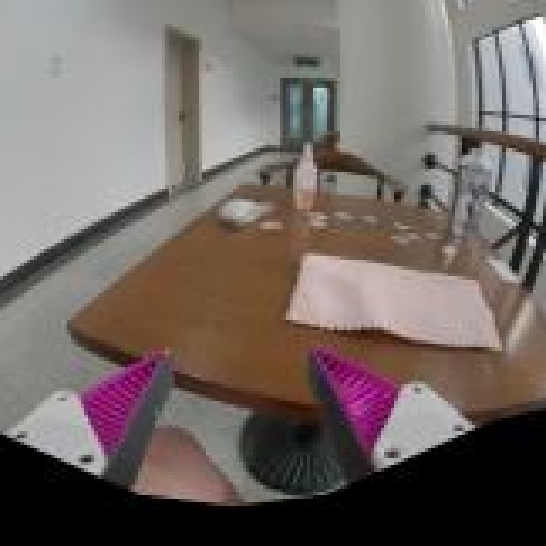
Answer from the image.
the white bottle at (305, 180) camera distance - 66 cm
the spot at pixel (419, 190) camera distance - 157 cm
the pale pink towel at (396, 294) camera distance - 37 cm
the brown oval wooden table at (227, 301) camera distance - 36 cm
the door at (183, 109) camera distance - 353 cm
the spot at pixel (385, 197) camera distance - 170 cm
